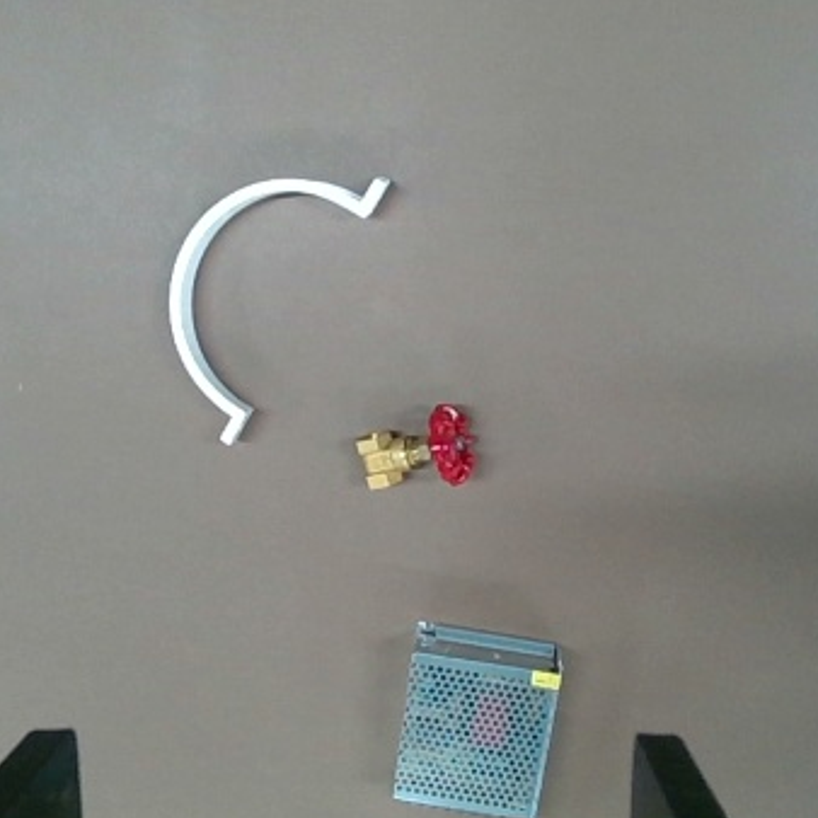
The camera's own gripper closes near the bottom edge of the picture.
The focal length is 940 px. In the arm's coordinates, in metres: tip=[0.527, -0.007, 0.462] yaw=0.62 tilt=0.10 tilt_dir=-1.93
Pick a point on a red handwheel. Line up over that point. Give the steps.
Red handwheel: pixel (451, 444)
Going straight down, the gripper lands at: (452, 433)
Error right in the picture ≈ -0.001 m
Error up in the picture ≈ -0.007 m
Picture right, in the arm's axes = (cos(yaw), sin(yaw)) = (cos(0.62), sin(0.62)) = (0.814, 0.581)
Picture up, in the arm's axes = (-sin(yaw), cos(yaw)) = (-0.581, 0.814)
Move = error right × picture right + error up × picture up = -0.001 × (0.814, 0.581) + (-0.007) × (-0.581, 0.814) = (0.003, -0.006) m
Target = tip + move = (0.527, -0.007) + (0.003, -0.006) = (0.530, -0.013) m
Length of the move = √(0.003² + (-0.006)²) = 0.007 m
Lined up already (within 0.02 m)? 0.007 < 0.02, so yes
